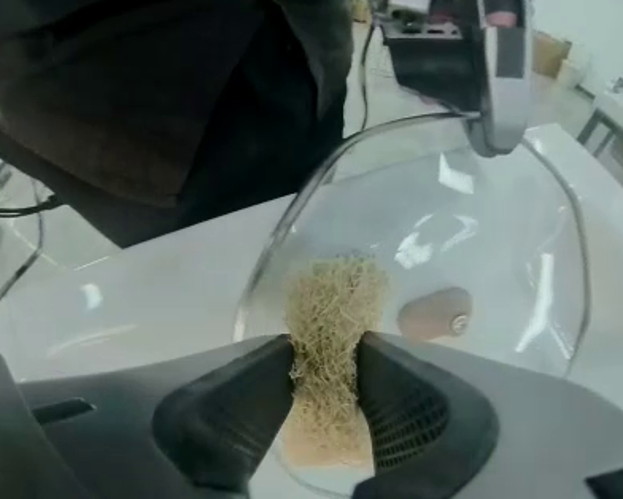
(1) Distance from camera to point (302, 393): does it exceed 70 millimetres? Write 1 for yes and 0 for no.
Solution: 1
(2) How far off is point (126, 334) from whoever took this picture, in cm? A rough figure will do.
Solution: 15 centimetres
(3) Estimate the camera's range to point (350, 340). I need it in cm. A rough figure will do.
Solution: 10 centimetres
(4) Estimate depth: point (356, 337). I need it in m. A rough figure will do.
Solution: 0.10 metres
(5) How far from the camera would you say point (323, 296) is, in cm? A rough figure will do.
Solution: 11 centimetres
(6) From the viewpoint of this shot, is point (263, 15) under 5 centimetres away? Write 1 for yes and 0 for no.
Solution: 0
